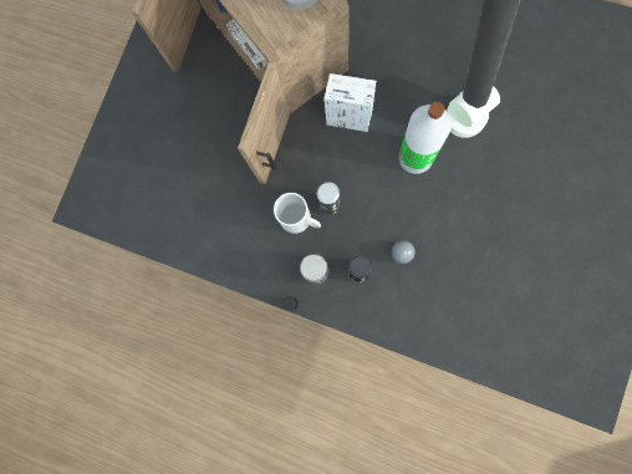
[INFO] the box located at [348, 102] → the mug located at [294, 213] length (meters): 0.32
[INFO] pixel [574, 134] → the bottle located at [424, 137] length (meters): 0.48
[INFO] pixel [556, 214] → pixel [331, 29] length (meters): 0.71
[INFO] pixel [416, 134] → pixel [335, 8] length (meters): 0.32
[INFO] pixel [408, 248] → pixel [427, 167] length (meters): 0.21
[INFO] measured depth of the bottle located at [424, 137] (meters): 1.09
